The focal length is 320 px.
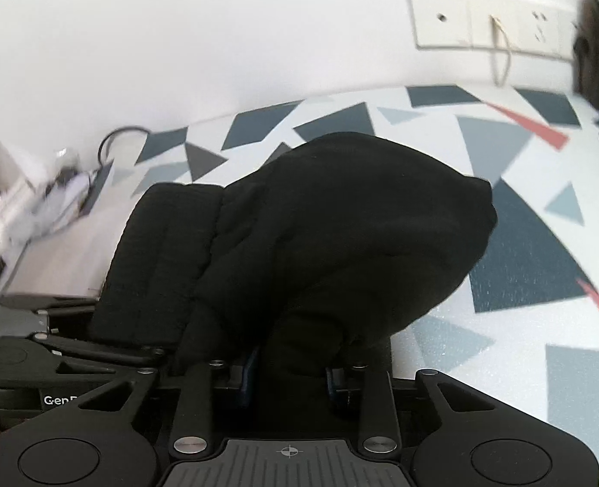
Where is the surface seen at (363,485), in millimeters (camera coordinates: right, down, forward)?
(11, 41, 43)

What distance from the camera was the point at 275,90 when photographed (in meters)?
0.476

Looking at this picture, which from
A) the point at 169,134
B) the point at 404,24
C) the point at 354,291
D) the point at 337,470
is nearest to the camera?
the point at 337,470

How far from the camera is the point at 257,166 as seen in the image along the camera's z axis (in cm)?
39.1

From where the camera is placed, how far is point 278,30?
39.8 cm

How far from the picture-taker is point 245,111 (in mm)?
505

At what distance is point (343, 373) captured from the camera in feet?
0.306

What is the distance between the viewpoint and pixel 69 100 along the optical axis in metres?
0.474

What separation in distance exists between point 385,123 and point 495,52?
0.788ft

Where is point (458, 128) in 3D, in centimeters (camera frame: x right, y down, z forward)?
(19.7, -14.6, 34.9)

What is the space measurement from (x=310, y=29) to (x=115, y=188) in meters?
0.405

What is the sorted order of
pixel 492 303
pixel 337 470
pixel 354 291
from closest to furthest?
pixel 337 470
pixel 354 291
pixel 492 303

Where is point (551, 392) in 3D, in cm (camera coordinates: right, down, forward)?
(16.5, 9.0, 14.4)

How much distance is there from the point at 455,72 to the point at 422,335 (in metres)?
0.420

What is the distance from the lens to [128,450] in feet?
0.153

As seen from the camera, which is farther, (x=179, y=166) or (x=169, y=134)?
(x=169, y=134)

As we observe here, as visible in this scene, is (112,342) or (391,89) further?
(391,89)

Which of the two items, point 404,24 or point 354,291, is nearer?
point 354,291

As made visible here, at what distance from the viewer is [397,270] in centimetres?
11.7

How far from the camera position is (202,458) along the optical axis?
4.9cm

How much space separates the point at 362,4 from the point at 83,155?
61.7cm

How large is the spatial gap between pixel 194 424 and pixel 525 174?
0.352 metres

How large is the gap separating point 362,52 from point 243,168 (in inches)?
9.88
